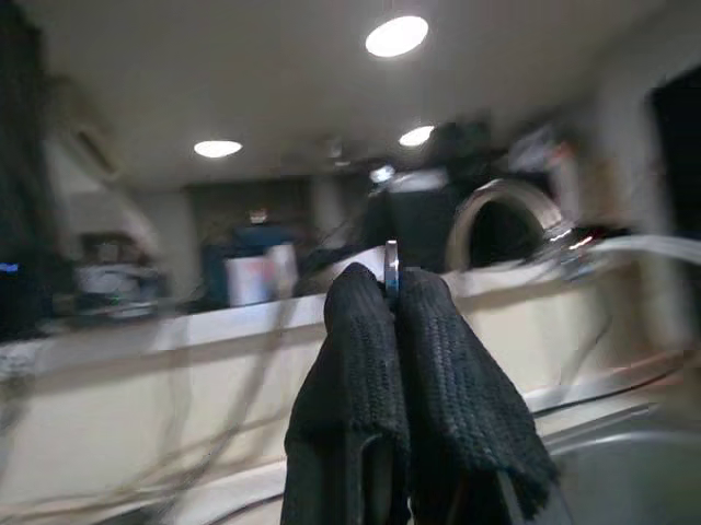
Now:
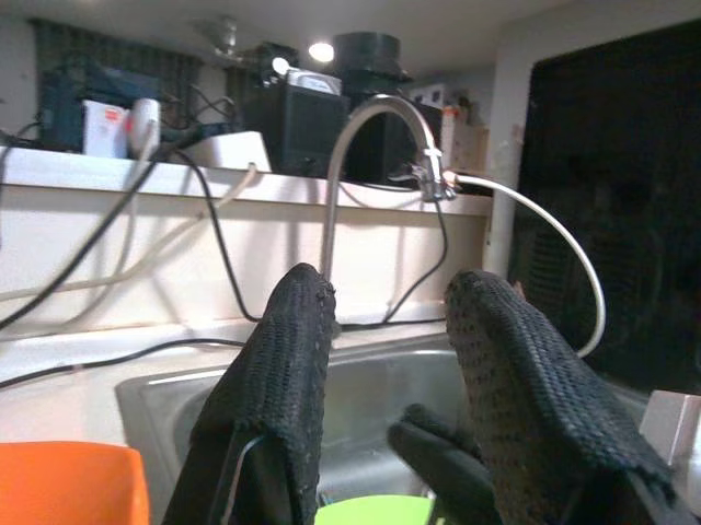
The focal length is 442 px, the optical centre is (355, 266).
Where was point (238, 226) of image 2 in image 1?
hidden
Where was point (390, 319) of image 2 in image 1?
[561, 402]
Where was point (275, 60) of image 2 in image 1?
[377, 173]
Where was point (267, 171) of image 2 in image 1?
hidden
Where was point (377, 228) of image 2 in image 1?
[519, 305]
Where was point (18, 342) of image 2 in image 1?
[215, 483]
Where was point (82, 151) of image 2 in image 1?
[237, 303]
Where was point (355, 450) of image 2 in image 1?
out of view
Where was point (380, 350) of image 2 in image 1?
[557, 442]
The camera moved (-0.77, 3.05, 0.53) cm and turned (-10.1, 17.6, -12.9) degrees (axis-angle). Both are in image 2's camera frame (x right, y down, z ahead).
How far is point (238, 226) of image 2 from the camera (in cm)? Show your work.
Same point in image 1: hidden, so can't triangulate
Depth ~ 59.5 cm
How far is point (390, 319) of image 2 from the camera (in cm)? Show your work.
Same point in image 1: (561, 402)
Lens distortion: small
Corrected for the turn = (561, 402) rotated by (10.1, -17.6, 12.9) degrees = (386, 336)
Parallax in y = 336 - 319 = 17 px
Pixels from centre = 336 - 266 = 70 px
Depth = (focal length * move down - pixels from centre * move ahead) / parallax = (442 * 3.05 - 70 * 0.53) / 17 = (1348.1 - 37.1) / 17 = 1311 / 17 = 77.1 cm
